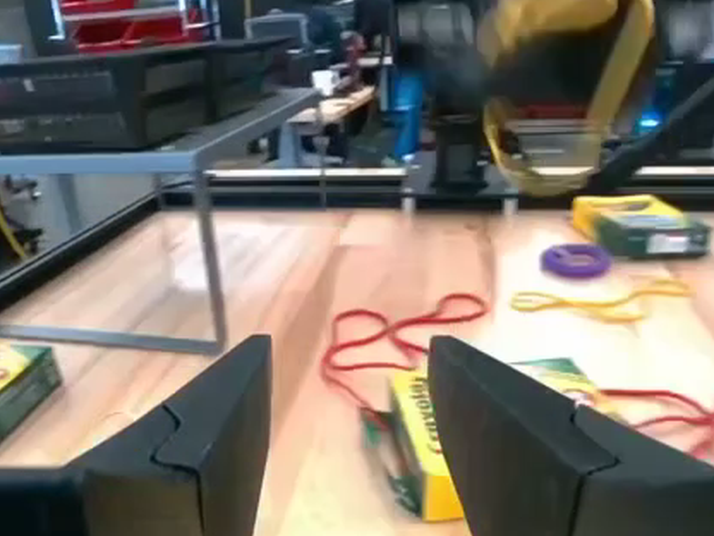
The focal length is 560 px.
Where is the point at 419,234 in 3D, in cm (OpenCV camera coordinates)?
(6.1, -3.3, 56.4)

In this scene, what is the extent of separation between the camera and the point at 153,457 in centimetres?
6.0

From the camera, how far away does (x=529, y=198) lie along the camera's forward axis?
2.031 feet

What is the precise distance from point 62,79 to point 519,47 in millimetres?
241

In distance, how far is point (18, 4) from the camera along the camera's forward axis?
4055mm

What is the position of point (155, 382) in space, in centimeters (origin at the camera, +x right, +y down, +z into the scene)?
(-12.7, 7.2, 33.9)

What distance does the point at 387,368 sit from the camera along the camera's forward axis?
13.71 inches

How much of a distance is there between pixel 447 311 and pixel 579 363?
0.098 metres

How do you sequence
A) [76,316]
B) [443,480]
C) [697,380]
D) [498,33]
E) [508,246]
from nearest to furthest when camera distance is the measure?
[498,33] < [443,480] < [697,380] < [76,316] < [508,246]

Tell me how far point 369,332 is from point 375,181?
0.328m

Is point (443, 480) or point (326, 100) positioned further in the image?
point (326, 100)

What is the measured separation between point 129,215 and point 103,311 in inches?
8.67

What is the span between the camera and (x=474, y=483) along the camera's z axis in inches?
3.43

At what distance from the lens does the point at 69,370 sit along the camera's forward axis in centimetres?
35.1

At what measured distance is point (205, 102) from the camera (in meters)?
0.379

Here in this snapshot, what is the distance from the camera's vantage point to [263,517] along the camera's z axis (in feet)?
0.791

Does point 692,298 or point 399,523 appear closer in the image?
point 399,523

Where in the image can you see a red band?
(392, 330)
